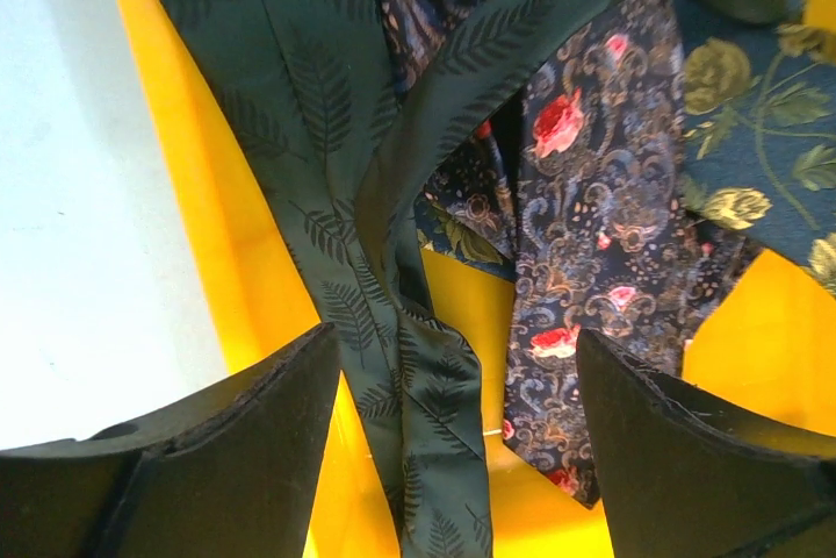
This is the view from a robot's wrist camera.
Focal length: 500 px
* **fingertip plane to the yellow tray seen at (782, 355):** 0.04 m.
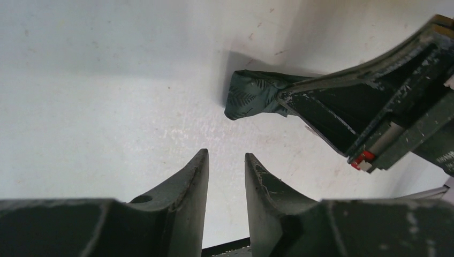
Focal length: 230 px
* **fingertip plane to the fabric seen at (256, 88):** 0.07 m.
